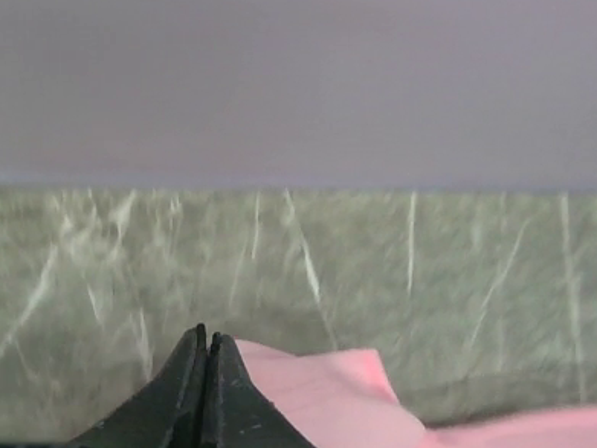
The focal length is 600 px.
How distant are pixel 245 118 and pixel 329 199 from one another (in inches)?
4.33

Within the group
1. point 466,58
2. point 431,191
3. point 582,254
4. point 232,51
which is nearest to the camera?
point 232,51

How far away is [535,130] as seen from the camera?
0.321 m

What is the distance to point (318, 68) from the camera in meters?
0.214

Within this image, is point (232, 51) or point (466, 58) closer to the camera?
point (232, 51)

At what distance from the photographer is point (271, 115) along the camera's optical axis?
0.242m

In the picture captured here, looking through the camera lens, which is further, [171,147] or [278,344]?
[278,344]

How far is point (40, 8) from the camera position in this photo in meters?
0.153

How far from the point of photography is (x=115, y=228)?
0.874 feet

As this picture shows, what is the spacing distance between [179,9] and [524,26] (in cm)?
12.1

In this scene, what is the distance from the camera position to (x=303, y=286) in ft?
1.024

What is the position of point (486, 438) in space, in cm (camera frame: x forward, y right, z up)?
(34.5, 10.7, -12.3)

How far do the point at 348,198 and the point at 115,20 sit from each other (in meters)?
0.203

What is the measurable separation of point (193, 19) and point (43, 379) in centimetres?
15.3

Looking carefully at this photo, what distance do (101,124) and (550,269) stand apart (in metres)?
0.327

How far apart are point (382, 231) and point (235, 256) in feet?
0.323

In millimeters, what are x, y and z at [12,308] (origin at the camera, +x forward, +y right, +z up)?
(232, -117, -34)

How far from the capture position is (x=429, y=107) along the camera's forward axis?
0.869ft

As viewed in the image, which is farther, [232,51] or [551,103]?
[551,103]

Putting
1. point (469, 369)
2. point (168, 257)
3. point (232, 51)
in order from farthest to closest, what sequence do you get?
point (469, 369), point (168, 257), point (232, 51)

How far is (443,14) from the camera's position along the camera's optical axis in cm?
19.9

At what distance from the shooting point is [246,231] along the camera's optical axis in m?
0.304

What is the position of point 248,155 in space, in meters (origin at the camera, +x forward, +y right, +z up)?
(0.277, -0.024, 0.031)
